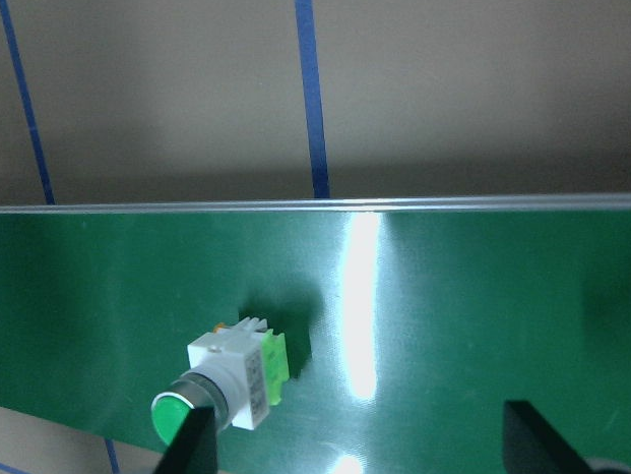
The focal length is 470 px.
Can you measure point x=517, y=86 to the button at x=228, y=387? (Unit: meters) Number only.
0.185
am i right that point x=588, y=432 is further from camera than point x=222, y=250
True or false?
false
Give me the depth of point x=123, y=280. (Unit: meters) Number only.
0.261
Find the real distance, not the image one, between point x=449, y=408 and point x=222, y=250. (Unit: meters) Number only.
0.125
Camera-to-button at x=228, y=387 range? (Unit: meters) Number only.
0.203
